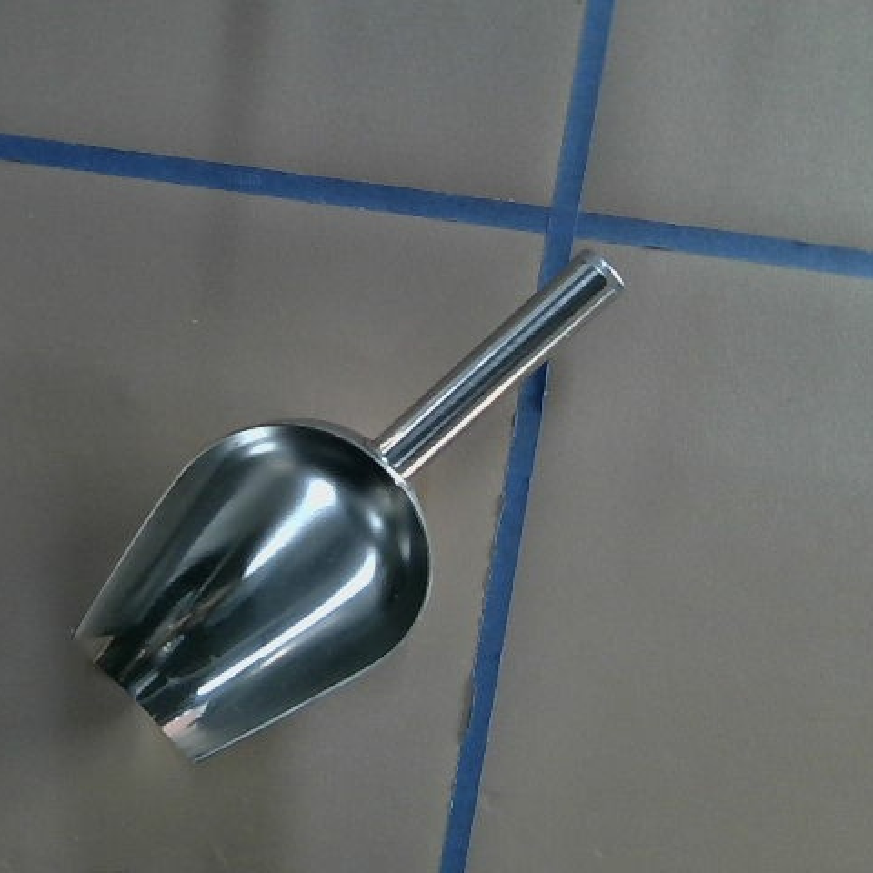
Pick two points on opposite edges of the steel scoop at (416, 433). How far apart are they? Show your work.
Physical size ≈ 23.3 cm
Edge pixels: (141, 702), (598, 256)
Apparent size = √((598 − 141)² + (702 − 256)²) = 639 px
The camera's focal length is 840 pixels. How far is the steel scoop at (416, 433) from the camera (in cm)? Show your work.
Distance = focal length × physical size ÷ apparent size = 840 × 23.3 ÷ 639 = 30.6 cm
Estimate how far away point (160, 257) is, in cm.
32.9
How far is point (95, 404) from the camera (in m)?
0.336
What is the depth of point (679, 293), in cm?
31.9
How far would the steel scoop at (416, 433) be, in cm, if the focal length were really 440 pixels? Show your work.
Distance = focal length × physical size ÷ apparent size = 440 × 23.3 ÷ 639 = 16.0 cm
